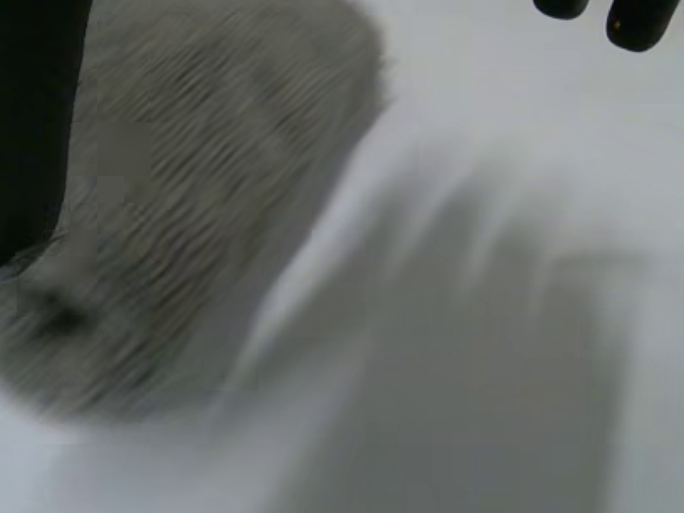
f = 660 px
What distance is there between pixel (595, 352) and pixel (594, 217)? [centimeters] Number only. 7.1
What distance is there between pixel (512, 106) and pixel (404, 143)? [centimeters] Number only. 7.5
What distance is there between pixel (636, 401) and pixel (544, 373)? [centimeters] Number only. 2.5
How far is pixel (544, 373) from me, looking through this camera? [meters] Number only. 0.189
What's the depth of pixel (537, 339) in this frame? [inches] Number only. 7.8
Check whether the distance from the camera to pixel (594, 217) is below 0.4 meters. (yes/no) Yes
